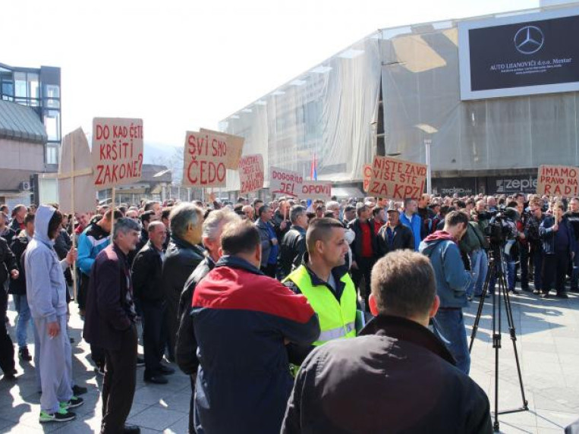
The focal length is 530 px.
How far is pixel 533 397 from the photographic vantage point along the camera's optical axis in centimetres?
535

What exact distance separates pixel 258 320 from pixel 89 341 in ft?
7.64

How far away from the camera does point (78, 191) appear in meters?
6.66

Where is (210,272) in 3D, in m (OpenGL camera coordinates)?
(-0.42, -0.30, -2.79)

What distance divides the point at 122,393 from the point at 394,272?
3073mm

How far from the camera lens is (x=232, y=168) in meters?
10.7

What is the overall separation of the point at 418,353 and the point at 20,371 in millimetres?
6062

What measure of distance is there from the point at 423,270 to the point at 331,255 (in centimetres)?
151

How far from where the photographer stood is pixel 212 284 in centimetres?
266

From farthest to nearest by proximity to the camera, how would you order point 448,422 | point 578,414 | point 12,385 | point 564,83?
point 564,83 → point 12,385 → point 578,414 → point 448,422

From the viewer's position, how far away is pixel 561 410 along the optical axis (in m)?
5.02

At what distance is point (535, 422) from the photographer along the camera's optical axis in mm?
4742

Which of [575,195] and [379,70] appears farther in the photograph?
[379,70]

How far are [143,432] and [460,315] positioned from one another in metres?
3.04

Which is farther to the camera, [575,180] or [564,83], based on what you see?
[564,83]

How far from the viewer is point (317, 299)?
3.30m

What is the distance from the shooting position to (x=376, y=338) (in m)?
1.77

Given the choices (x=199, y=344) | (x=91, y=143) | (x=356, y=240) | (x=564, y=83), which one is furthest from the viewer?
(x=564, y=83)

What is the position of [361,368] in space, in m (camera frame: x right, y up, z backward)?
(0.23, -0.48, -1.69)

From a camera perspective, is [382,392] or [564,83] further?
[564,83]

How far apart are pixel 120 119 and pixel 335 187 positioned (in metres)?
29.7

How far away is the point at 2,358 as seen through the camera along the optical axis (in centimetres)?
596

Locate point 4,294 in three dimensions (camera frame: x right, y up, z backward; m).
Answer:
(-3.42, -0.92, -6.28)
